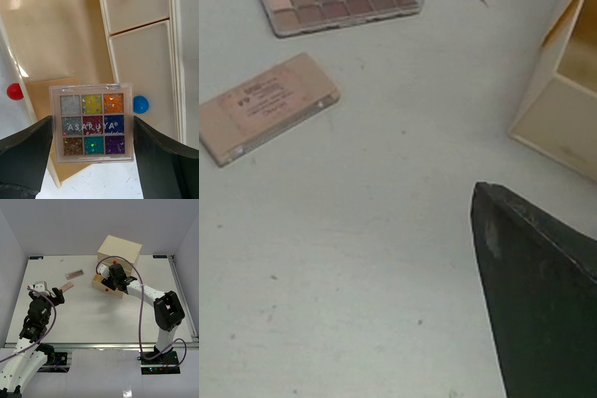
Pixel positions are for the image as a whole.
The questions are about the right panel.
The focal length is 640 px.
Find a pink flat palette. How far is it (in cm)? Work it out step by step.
Pixel: (263, 104)
Edge pixels: (248, 81), (278, 134)
Size in the image = √((278 − 248)² + (134 − 81)²) = 61 px
True size ≈ 4.5 cm
Depth = focal length × true size / size in the image = 640 × 4.5 / 61 = 47.2 cm
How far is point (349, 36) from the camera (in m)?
0.508
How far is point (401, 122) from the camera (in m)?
0.472
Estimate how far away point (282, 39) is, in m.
0.494
